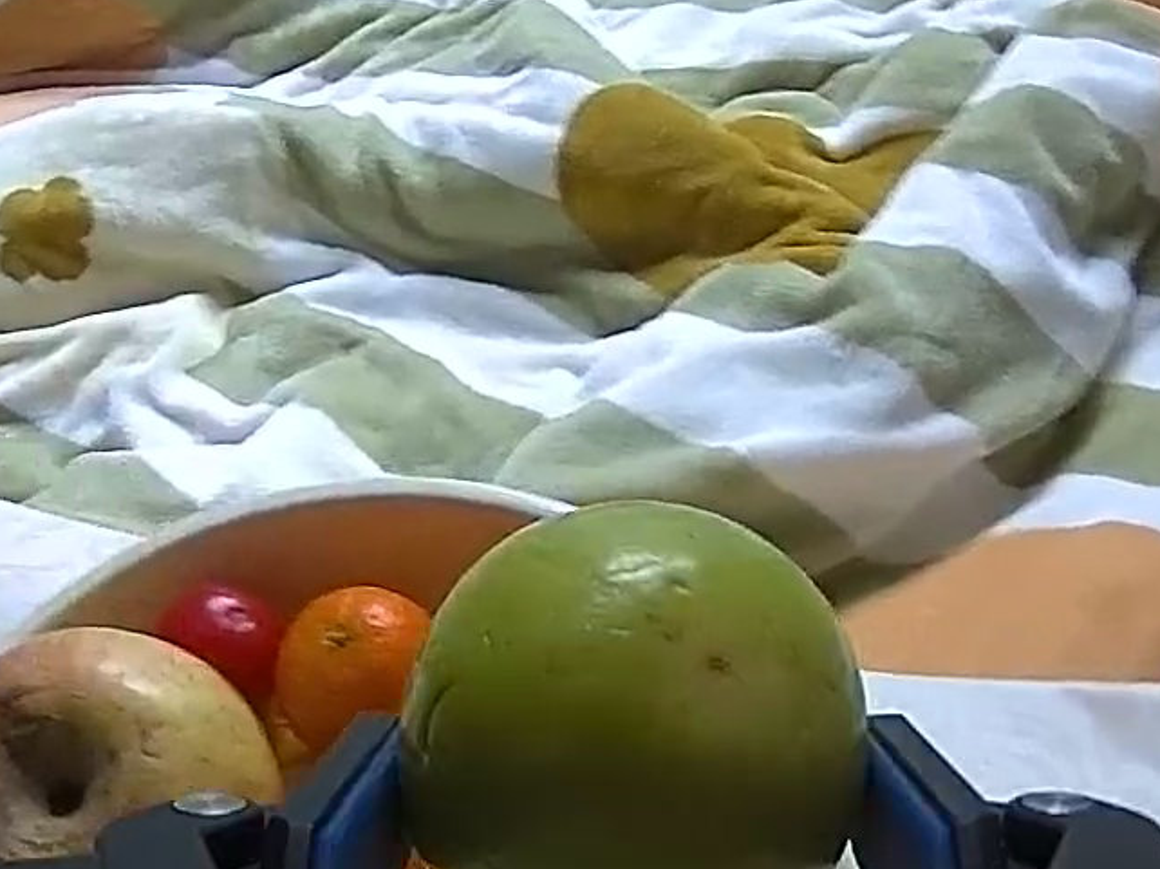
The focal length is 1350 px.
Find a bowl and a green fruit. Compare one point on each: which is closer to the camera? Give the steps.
Bowl: pixel (407, 539), depth ≈ 28.2 cm
Green fruit: pixel (638, 701), depth ≈ 11.2 cm
Depths: 11.2 < 28.2
Answer: green fruit
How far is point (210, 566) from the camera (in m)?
0.28
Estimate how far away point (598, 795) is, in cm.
11.2
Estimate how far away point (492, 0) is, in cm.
76.2
